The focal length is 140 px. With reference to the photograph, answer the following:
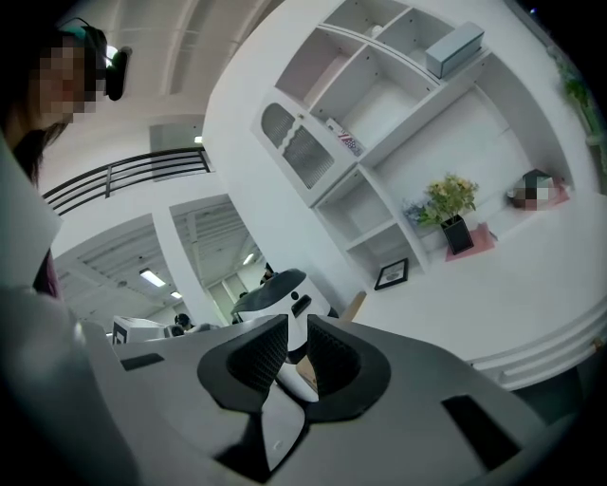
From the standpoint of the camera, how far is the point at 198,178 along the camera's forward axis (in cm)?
165.0

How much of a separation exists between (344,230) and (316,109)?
23.48 inches

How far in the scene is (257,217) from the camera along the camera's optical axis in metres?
1.552

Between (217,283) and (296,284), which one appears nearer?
(296,284)

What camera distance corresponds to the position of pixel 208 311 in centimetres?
115.7

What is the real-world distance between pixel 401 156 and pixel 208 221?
2788 millimetres

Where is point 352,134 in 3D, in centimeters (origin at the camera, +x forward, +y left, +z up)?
(63.4, -26.7, 58.1)

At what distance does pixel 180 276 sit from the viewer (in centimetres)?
113.5

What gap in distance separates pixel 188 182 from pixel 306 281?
77.87 inches

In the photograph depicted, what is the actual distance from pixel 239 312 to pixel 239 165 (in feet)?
4.935

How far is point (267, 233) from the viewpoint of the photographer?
151.8 cm

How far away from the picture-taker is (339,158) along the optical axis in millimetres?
503

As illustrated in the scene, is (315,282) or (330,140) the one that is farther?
(315,282)

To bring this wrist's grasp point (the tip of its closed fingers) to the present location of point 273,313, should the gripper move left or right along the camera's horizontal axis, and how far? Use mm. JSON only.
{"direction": "left", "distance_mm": 159}

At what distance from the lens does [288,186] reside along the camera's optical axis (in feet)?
3.647

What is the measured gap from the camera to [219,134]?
151.0 centimetres

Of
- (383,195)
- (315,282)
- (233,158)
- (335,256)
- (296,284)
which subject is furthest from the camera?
(233,158)

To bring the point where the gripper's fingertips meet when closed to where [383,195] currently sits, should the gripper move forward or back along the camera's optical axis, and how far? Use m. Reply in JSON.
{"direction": "forward", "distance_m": 0.364}

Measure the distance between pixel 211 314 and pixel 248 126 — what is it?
6.163 feet

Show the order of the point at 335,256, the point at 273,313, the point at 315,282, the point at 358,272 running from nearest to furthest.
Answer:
1. the point at 358,272
2. the point at 273,313
3. the point at 335,256
4. the point at 315,282

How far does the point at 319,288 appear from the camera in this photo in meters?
1.269

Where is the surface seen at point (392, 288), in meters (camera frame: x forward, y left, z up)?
(0.551, -0.392, -0.197)

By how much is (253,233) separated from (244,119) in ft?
4.214

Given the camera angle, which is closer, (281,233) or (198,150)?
(281,233)

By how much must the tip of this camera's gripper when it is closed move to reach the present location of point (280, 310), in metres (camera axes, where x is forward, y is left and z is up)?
(0.677, 0.121, -0.341)

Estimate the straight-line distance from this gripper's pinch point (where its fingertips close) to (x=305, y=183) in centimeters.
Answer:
64.0

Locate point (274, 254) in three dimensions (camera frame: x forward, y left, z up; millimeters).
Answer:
(1575, 309, -132)
